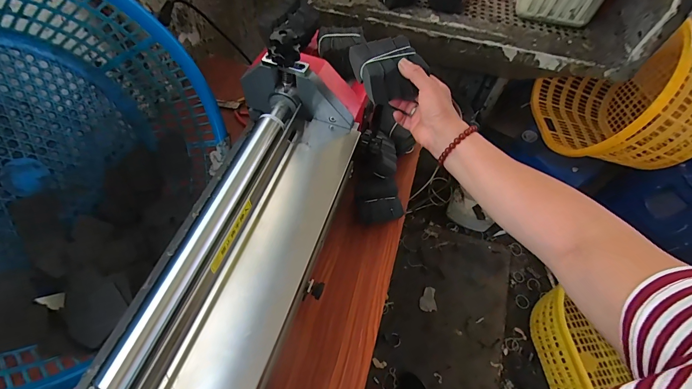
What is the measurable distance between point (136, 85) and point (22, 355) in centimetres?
42.9

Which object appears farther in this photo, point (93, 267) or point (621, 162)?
point (621, 162)

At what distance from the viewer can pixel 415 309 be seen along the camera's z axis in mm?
1283

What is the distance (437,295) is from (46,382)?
1.16 metres

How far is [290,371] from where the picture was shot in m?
0.54

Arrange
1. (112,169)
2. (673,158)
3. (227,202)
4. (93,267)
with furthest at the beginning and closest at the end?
1. (673,158)
2. (112,169)
3. (93,267)
4. (227,202)

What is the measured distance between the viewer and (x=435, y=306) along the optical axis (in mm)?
1278

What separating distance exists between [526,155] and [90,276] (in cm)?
133.3

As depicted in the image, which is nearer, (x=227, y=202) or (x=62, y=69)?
(x=227, y=202)

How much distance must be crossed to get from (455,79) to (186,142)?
4.022 feet

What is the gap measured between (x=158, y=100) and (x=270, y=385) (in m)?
0.53

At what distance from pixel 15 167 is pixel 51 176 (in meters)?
0.04

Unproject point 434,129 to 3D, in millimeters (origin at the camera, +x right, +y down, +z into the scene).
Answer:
(118, -86, 442)

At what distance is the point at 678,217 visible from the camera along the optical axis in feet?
3.50

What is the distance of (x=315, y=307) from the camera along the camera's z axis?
592 millimetres

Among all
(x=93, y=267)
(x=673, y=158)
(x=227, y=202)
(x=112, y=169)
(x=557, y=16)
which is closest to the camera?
(x=227, y=202)

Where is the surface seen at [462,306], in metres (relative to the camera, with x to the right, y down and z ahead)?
(0.447, 0.433, 1.279)

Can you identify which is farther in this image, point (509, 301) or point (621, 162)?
point (509, 301)

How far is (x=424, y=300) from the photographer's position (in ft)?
4.25

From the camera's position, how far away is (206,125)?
636 millimetres

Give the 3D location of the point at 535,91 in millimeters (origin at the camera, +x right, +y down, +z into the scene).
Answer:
(789, -430, 1380)

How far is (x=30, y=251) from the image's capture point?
478mm

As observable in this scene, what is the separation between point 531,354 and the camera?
1.24 meters
